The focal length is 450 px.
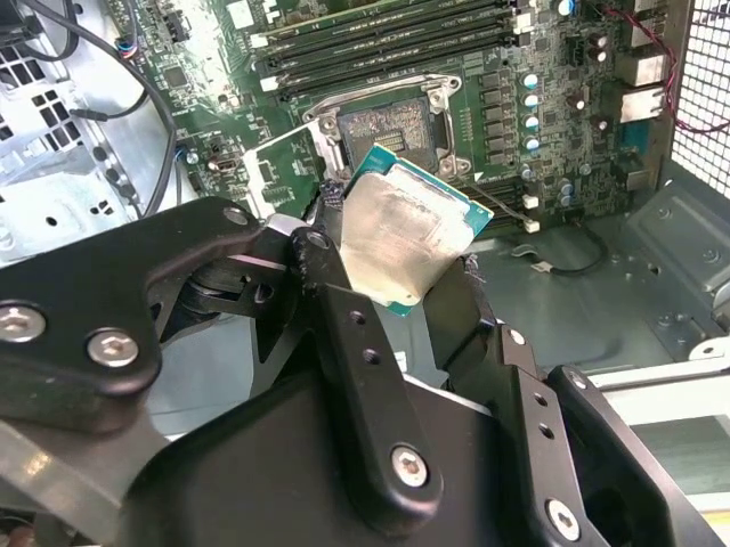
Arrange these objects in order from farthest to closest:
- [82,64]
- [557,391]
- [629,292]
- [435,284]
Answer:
[82,64]
[629,292]
[435,284]
[557,391]

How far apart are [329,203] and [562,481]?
0.093m

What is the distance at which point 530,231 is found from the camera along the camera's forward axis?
34.0 cm

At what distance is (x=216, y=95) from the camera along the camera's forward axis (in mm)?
288

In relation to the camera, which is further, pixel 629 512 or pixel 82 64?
pixel 82 64

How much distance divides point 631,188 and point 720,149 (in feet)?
0.226

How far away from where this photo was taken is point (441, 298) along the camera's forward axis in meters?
0.149

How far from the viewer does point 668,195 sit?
0.263 m

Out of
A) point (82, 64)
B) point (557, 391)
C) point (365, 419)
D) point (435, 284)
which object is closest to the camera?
point (365, 419)

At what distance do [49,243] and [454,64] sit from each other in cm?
26.1

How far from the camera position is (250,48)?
0.890 feet

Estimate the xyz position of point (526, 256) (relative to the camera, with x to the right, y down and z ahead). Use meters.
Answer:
(0.118, -0.010, 0.325)

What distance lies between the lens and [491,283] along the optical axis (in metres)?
0.313

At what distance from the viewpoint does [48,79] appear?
0.289 m

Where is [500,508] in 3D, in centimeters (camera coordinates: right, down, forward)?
(2.2, 3.8, 7.2)

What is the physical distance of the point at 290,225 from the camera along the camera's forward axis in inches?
4.80

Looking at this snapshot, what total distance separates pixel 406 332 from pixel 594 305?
0.374 feet

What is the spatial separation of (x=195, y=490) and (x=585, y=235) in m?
0.325

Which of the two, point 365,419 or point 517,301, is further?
point 517,301

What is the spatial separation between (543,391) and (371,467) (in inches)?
2.13

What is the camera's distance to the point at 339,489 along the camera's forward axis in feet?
0.201

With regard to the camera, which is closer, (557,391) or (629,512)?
(629,512)

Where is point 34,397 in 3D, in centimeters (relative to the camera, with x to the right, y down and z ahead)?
(-3.9, 1.5, 5.3)
